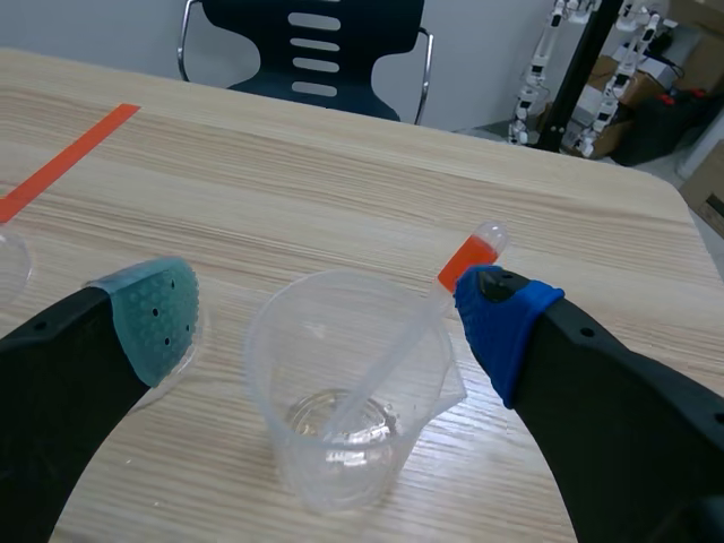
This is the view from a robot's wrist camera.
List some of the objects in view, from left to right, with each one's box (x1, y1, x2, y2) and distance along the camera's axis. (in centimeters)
- orange tape strip: [0, 104, 140, 224], 32.5 cm
- clear plastic cup: [0, 226, 32, 307], 28.8 cm
- clear plastic cup: [128, 304, 209, 415], 25.1 cm
- black chair: [178, 0, 433, 124], 99.8 cm
- plastic dropper: [321, 222, 509, 440], 15.3 cm
- orange tape strip: [438, 235, 498, 293], 15.5 cm
- cardboard box: [588, 55, 665, 109], 157.7 cm

